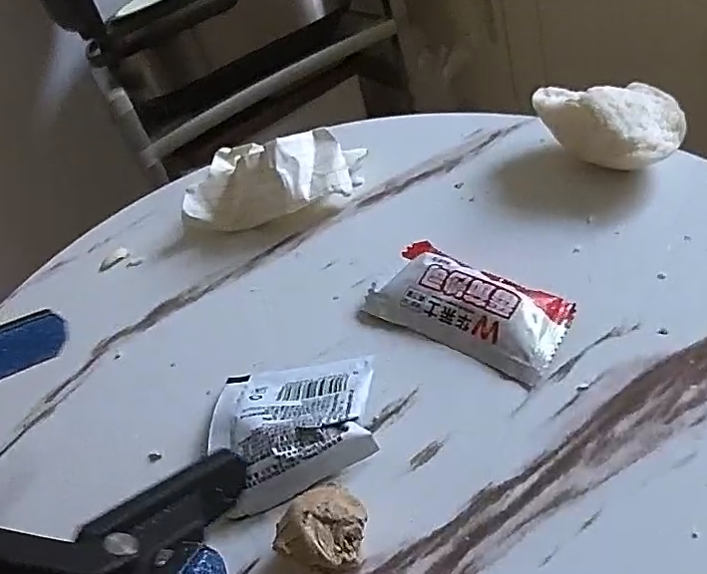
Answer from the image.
Prompt: Tell me how far into the scene the spot at <242, 134> sits, measured from the camera. (in inches)
Response: 34.4 in

Prompt: If I'm looking through this camera, how far away is the red-and-white packet located at <472, 319>? (in inches)
Response: 8.2 in

Prompt: Find which of the brown crumpled ball located at <320, 532> and the torn silver wrapper located at <291, 422> lies farther from the camera.
Response: the torn silver wrapper

Prompt: Please tell me the depth of the crumpled tissue located at <272, 183> as seen from the camera. (in inches)
Response: 11.3 in

Prompt: Report the depth value at the spot at <449, 307>. (in inches)
Response: 8.4 in

